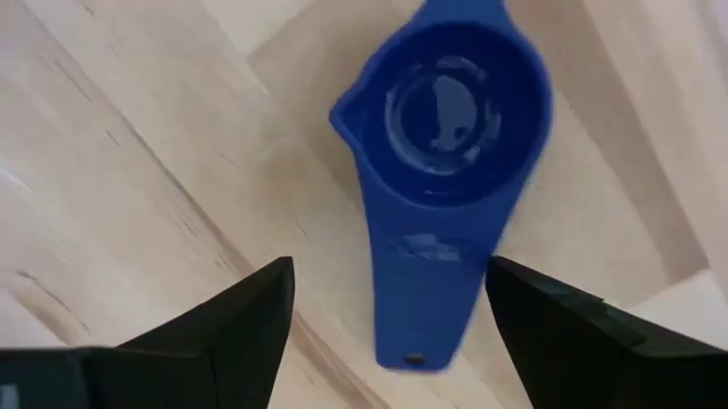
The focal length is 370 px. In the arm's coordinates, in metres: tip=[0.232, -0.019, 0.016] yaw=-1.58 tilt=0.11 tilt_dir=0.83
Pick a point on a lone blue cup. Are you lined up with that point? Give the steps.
Lone blue cup: at (452, 153)
Where the gripper would land: (395, 255)
Error right in the image ~ 0.017 m
Error up in the image ~ 0.032 m
Image right, in the arm's axes = (cos(yaw), sin(yaw)) = (cos(-1.58), sin(-1.58)) = (-0.009, -1.000)
Image up, in the arm's axes = (-sin(yaw), cos(yaw)) = (1.000, -0.009)
Move = error right * image right + error up * image up = 0.017 * (-0.009, -1.000) + 0.032 * (1.000, -0.009) = (0.032, -0.017) m
Target = tip + move = (0.232, -0.019) + (0.032, -0.017) = (0.264, -0.036) m
Distance to move = sqrt(0.032**2 + (-0.017)**2) = 0.036 m
Lined up (within 0.02 m)? 0.036 >= 0.02, so no
